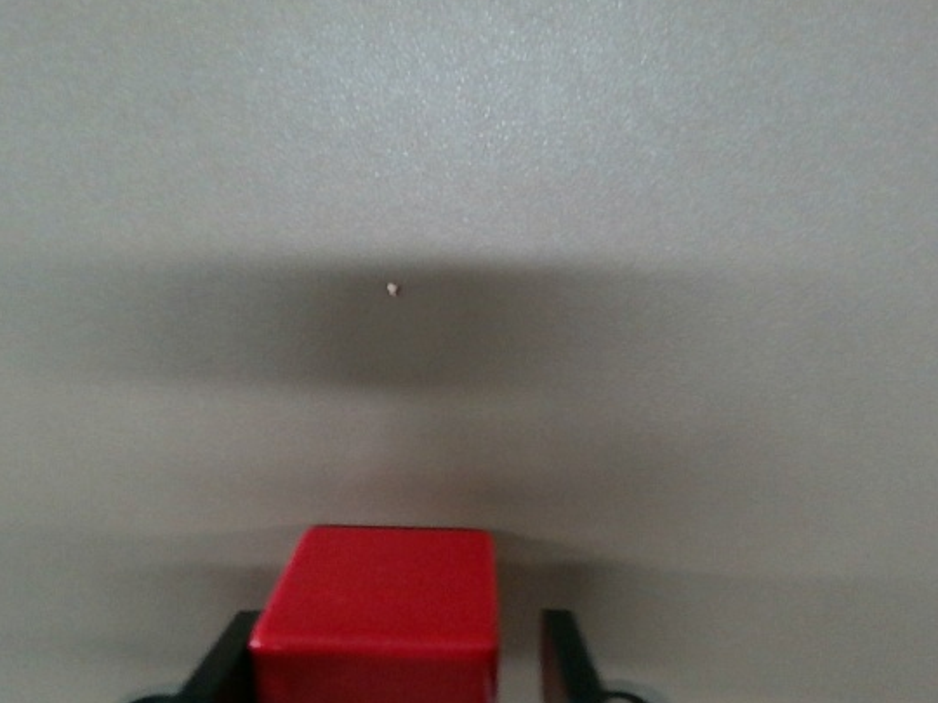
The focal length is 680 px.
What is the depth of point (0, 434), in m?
0.172
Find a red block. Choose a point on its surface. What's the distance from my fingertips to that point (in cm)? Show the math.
Where the fingertips would meet: pixel (404, 642), depth ≈ 16.4 cm
Red block: pixel (377, 630), depth ≈ 13.8 cm
Ahead = object depth - fingertip depth = 13.8 - 16.4 = -2.6 cm
Right of the fingertips ≈ -0.4 cm
Down from the fingertips ≈ -1.2 cm
Straight-line distance = √(ahead² + right² + down²) = √((-2.6)² + (-0.4)² + (-1.2)²) = 2.9 cm
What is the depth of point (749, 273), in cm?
15.7
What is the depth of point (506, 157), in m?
0.152
